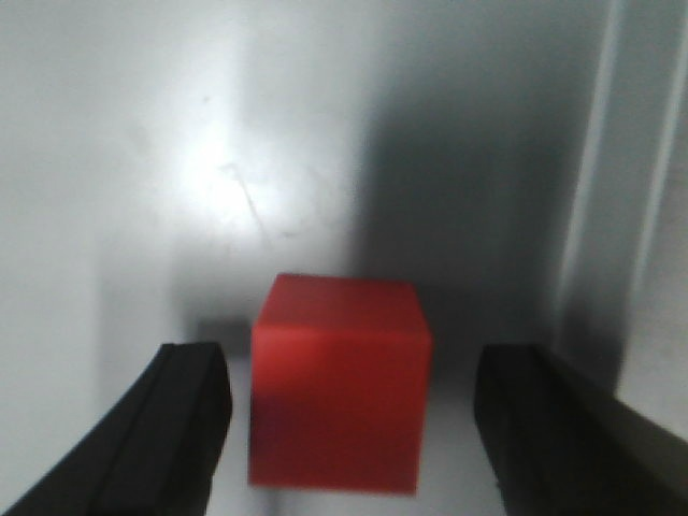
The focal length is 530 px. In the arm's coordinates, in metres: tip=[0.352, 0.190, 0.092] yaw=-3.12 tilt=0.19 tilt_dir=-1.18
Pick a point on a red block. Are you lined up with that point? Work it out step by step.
Red block: at (342, 346)
Going straight down, the gripper lands at: (344, 373)
Error right in the picture ≈ 0.000 m
Error up in the picture ≈ 0.013 m
Picture right, in the arm's axes = (cos(yaw), sin(yaw)) = (cos(-3.12), sin(-3.12)) = (-1.000, -0.022)
Picture up, in the arm's axes = (-sin(yaw), cos(yaw)) = (0.022, -1.000)
Move = error right × picture right + error up × picture up = 0.000 × (-1.000, -0.022) + 0.013 × (0.022, -1.000) = (0.000, -0.013) m
Goal = tip + move = (0.352, 0.190) + (0.000, -0.013) = (0.352, 0.177) m
Length of the move = √(0.000² + (-0.013)²) = 0.013 m
Lined up (within 0.02 m)? 0.013 < 0.02, so yes
